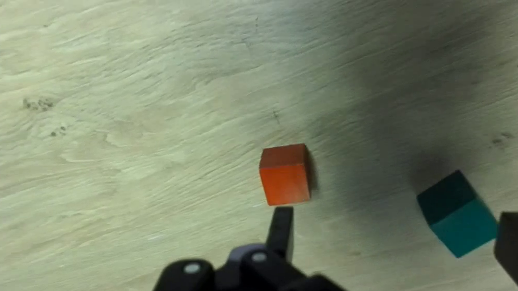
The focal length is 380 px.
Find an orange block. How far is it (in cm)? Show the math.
Location: (284, 160)
Opposite edges: (260, 177), (307, 172)
Apparent size = sqrt((307 - 260)**2 + (177 - 172)**2) = 47 px
Actual size ~ 4.0 cm
Distance = focal length * actual size / apparent size = 380 * 4.0 / 47 = 32.3 cm
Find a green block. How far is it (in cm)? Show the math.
Location: (460, 218)
Opposite edges: (437, 183), (478, 247)
Apparent size = sqrt((478 - 437)**2 + (247 - 183)**2) = 76 px
Actual size ~ 6.7 cm
Distance = focal length * actual size / apparent size = 380 * 6.7 / 76 = 33.5 cm
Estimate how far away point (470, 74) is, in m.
0.31
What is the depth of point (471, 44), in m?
0.30
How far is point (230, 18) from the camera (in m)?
0.29
